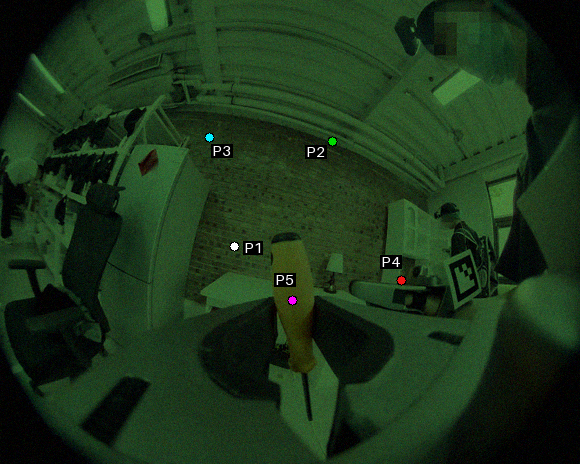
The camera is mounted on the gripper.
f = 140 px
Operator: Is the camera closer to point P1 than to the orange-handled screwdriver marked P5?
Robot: no
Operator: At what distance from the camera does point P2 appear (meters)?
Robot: From the lens, point P2 is about 1.62 m away.
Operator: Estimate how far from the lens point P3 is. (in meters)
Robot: The distance between the lens and point P3 is 1.29 m.
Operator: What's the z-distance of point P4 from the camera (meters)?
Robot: Looking through the camera, point P4 is about 1.65 m away.
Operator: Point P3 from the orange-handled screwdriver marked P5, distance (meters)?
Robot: Point P3 and the orange-handled screwdriver marked P5 are 1.92 m apart.
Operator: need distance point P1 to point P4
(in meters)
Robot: Straight-line distance, point P1 to point P4: 2.28 m.
